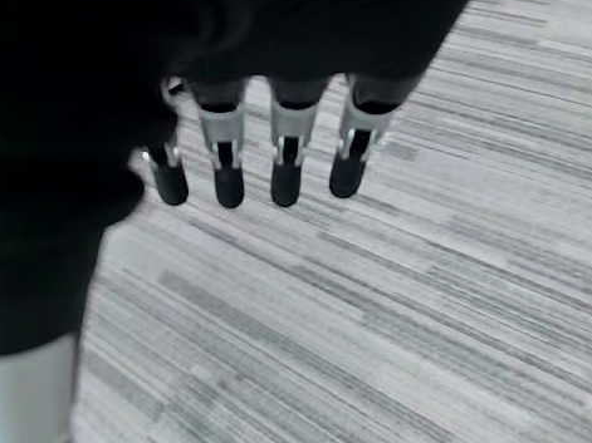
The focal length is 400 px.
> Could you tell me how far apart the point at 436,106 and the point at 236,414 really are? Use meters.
0.636 m.
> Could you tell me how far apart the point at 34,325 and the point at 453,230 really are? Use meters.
0.646 m.
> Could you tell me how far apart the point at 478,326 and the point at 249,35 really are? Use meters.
0.569 m.
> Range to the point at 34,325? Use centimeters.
5.2 cm.
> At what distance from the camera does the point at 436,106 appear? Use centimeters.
77.8 cm.
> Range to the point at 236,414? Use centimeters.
52.7 cm.
